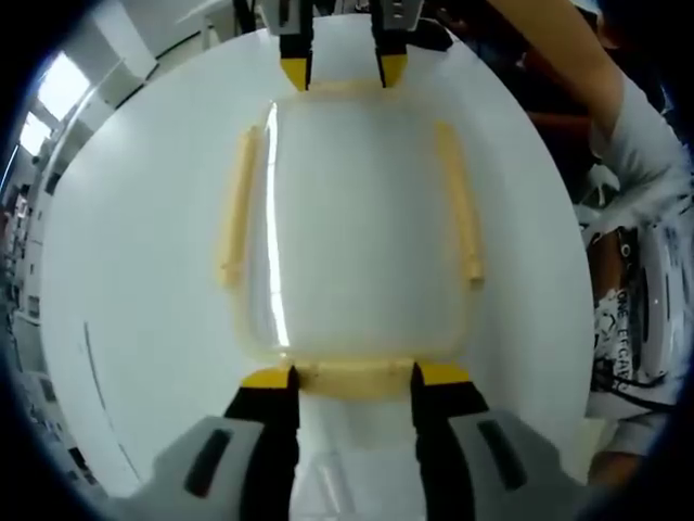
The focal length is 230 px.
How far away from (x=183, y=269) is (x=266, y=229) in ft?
0.229

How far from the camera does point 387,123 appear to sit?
0.479 feet

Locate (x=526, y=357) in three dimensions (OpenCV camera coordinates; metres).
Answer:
(0.120, 0.067, 0.111)

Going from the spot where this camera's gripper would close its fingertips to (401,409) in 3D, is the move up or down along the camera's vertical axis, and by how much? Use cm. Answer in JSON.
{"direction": "down", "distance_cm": 3.6}

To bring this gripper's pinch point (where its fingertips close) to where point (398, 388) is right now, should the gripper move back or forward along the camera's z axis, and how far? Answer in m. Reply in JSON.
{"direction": "back", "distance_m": 0.019}

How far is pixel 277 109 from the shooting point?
153 mm

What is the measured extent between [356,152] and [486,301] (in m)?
0.126

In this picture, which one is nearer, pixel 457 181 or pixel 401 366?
pixel 401 366

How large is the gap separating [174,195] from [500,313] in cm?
25.4

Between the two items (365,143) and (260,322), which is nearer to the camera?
(260,322)

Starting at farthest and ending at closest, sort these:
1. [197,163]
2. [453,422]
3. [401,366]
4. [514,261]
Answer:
[197,163] → [514,261] → [401,366] → [453,422]

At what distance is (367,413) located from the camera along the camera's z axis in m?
0.109

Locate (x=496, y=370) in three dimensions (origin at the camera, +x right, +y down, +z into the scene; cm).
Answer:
(9.2, 7.1, 11.1)

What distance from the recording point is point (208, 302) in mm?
124

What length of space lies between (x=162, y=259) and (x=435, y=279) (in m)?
0.192

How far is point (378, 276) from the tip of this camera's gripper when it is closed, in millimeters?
45

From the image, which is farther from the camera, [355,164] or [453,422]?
[355,164]

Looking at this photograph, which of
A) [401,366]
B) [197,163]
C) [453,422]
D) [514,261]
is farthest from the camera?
[197,163]

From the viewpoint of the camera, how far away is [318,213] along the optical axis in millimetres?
133

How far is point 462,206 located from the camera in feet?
0.432

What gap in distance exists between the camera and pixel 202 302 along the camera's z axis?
4.86 inches

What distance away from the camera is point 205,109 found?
161mm

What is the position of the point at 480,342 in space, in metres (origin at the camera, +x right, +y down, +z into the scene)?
(0.078, 0.050, 0.115)

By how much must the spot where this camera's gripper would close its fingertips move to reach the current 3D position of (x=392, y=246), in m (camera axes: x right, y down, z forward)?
(0.026, -0.057, 0.003)

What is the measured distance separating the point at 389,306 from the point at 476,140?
144mm

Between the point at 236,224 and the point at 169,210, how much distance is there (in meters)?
0.075

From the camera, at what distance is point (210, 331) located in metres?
0.120
